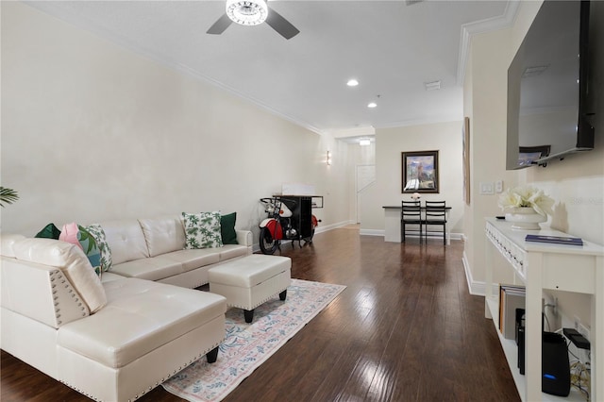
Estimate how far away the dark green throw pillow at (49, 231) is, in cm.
233.6
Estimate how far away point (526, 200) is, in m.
1.876
